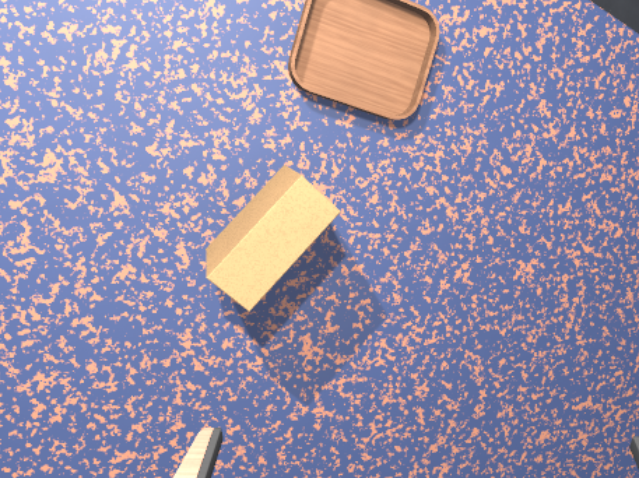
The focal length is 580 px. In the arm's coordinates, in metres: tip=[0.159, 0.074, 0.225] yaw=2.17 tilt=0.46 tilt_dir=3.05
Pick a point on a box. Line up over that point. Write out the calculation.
Box: at (267, 236)
Spot straight below the gripper: (284, 231)
Gap right in the picture ~ -0.011 m
Gap up in the picture ~ -0.003 m
Picture right, in the arm's axes = (cos(yaw), sin(yaw)) = (cos(2.17), sin(2.17)) = (-0.564, 0.826)
Picture up, in the arm's axes = (-sin(yaw), cos(yaw)) = (-0.826, -0.564)
Move = gap right * picture right + gap up * picture up = -0.011 * (-0.564, 0.826) + (-0.003) * (-0.826, -0.564) = (0.009, -0.007) m
Goal = tip + move = (0.159, 0.074) + (0.009, -0.007) = (0.168, 0.067) m
Length of the move = sqrt(0.009**2 + (-0.007)**2) = 0.011 m
Lined up before the move (within 0.02 m)? 0.011 < 0.02, so yes
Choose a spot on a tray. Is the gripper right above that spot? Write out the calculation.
Tray: at (362, 46)
Spot straight below the gripper: (284, 231)
Gap right in the picture ~ 0.078 m
Gap up in the picture ~ 0.135 m
Picture right, in the arm's axes = (cos(yaw), sin(yaw)) = (cos(2.17), sin(2.17)) = (-0.564, 0.826)
Picture up, in the arm's axes = (-sin(yaw), cos(yaw)) = (-0.826, -0.564)
Move = gap right * picture right + gap up * picture up = 0.078 * (-0.564, 0.826) + 0.135 * (-0.826, -0.564) = (-0.156, -0.012) m
Goal = tip + move = (0.159, 0.074) + (-0.156, -0.012) = (0.003, 0.062) m
Length of the move = sqrt((-0.156)**2 + (-0.012)**2) = 0.156 m
Lined up (within 0.02 m)? 0.156 >= 0.02, so no
